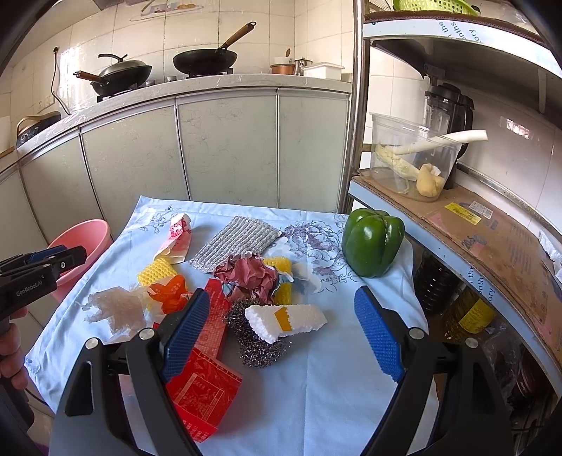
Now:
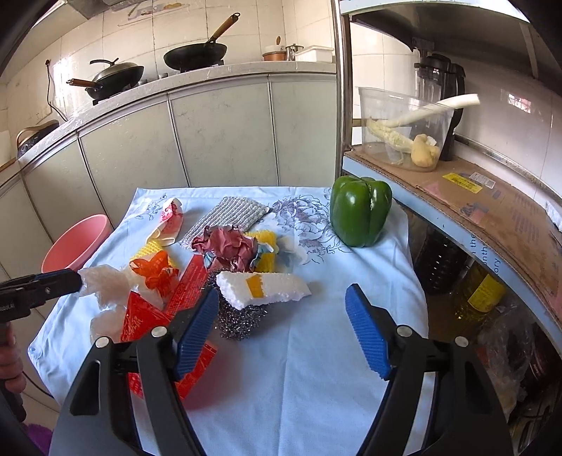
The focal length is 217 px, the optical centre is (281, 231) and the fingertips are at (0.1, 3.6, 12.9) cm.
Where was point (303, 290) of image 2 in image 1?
[322, 321]
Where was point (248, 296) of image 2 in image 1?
[278, 330]
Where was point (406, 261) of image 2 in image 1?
[411, 291]
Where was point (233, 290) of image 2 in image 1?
[264, 325]
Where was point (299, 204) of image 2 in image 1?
[311, 230]
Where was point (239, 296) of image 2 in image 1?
[270, 331]
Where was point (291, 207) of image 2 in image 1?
[303, 232]
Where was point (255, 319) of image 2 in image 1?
[281, 350]
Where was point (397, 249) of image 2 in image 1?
[404, 280]
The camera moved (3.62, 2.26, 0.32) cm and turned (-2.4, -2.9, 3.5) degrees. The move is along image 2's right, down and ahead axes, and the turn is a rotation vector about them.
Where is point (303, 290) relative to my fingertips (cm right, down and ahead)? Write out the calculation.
Match in image 1: (322, 321)
Lens distortion: too large to triangulate
Depth by eye ≈ 20.7 cm
Right of the camera ≈ 2.1 cm
Down from the camera ≈ 5.8 cm
From the fingertips = (right, down, depth) - fingertips = (2.1, 5.8, 20.7) - (0.1, 3.6, 12.9) = (2.0, 2.2, 7.8) cm
Between the fingers? no
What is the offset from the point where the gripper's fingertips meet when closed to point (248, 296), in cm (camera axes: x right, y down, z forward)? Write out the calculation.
Match in image 1: (278, 330)
Lens distortion: small
Without the rotation = (278, 330) rotated by (2.4, 2.9, -3.5) degrees = (295, 319)
Parallax in x = 295 - 248 = 47 px
Pixels from centre = 295 - 281 = 14 px
Depth = (focal length × move right - pixels from centre × move ahead) / parallax = (217 × 3.62 - 14 × 0.32) / 47 = (785.54 - 4.48) / 47 = 781.06 / 47 = 16.6 cm
Right of the camera ≈ -2.7 cm
Down from the camera ≈ 5.2 cm
From the fingertips = (right, down, depth) - fingertips = (-2.7, 5.2, 16.6) - (0.1, 3.6, 12.9) = (-2.8, 1.6, 3.7) cm
Between the fingers? no
